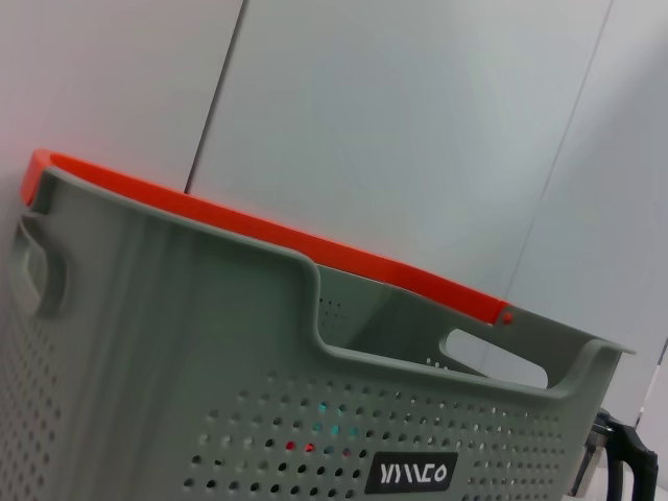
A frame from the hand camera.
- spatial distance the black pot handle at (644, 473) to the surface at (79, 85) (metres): 0.544
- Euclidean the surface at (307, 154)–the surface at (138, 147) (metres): 0.147
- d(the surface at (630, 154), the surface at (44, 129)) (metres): 0.692
